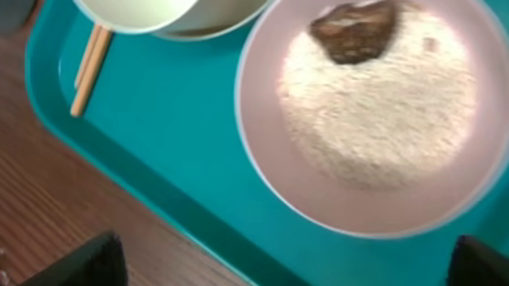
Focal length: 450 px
- Estimate how much forward motion is left before the fingertips draw even with the small brown food scrap at (354, 29).
- 5.3 inches.
- Relative to the gripper, how far over to the left or right is the small brown food scrap at (354, 29)?
- Right by 1.3 inches.
- Operator here: in the gripper camera, should I jog up or down to aim at the small brown food scrap at (354, 29)?
- Up.
